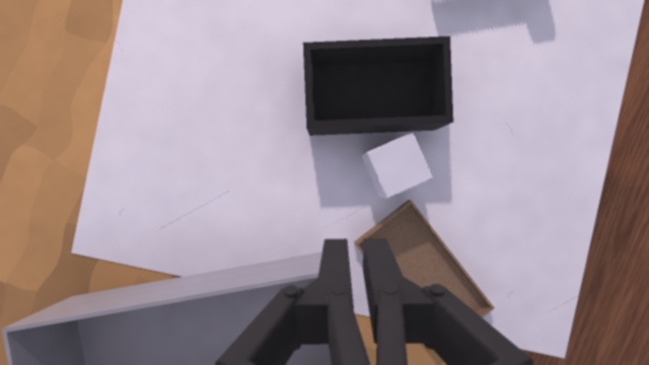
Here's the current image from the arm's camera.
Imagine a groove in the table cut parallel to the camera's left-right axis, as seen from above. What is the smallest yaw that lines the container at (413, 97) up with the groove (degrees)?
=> about 2°
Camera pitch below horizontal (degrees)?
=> about 89°
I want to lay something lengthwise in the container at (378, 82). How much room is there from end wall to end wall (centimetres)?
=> about 9.3 centimeters
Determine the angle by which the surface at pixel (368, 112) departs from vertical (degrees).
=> about 90°
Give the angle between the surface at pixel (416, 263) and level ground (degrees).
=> about 0°
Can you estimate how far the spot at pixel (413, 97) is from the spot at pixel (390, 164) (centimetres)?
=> about 6.8 centimeters
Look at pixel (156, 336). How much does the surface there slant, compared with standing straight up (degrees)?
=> about 90°
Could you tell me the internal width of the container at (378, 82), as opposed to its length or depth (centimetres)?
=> about 5.0 centimeters
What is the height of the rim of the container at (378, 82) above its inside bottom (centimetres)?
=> about 3.6 centimeters
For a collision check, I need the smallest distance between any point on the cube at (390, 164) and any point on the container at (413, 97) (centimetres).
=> about 0.5 centimeters
